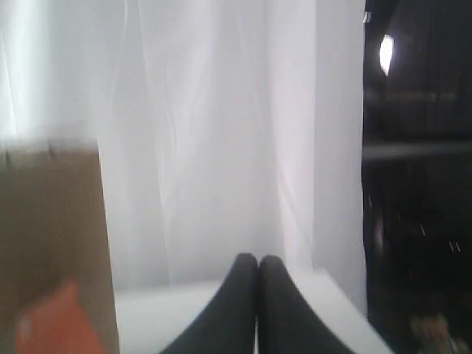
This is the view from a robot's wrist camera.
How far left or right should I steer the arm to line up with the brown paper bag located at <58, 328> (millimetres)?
Left by 157 millimetres.
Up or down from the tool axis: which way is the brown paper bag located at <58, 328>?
Down.
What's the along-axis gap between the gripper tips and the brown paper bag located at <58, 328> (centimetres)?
16.0 centimetres.
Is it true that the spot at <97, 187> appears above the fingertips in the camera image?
Yes.
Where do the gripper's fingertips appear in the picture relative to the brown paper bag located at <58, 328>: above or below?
Above.
